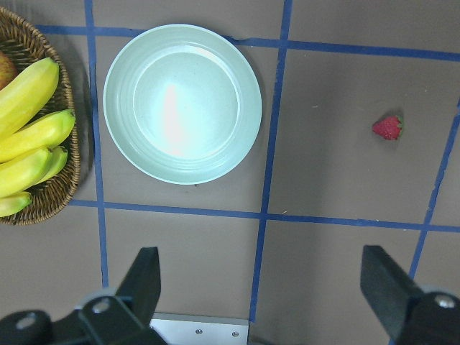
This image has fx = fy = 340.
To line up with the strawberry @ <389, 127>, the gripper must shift right.
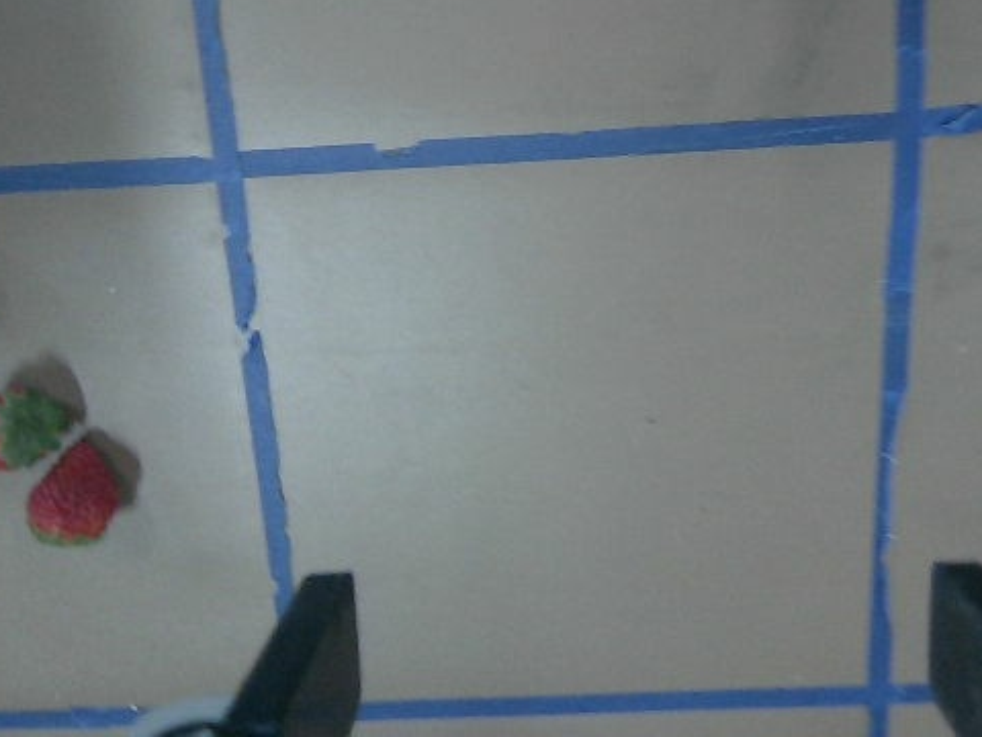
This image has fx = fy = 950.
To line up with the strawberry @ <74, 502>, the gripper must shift left.
